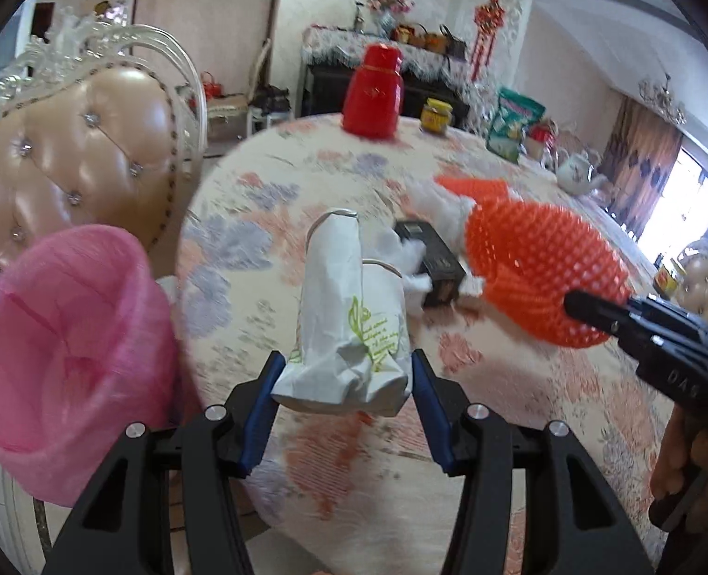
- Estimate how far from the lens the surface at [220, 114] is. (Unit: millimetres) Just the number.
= 2047
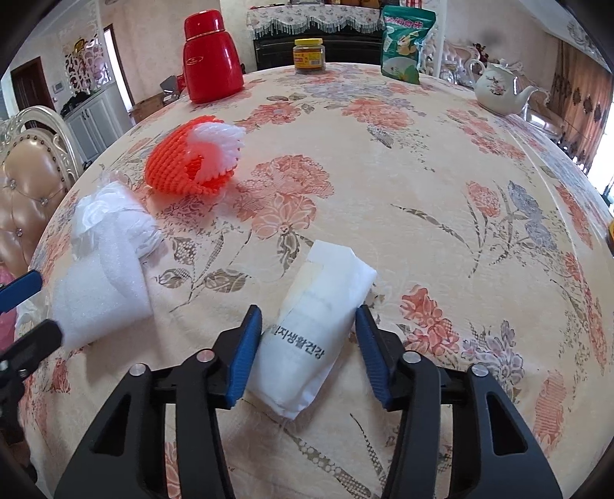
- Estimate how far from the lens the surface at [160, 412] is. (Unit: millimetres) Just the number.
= 56
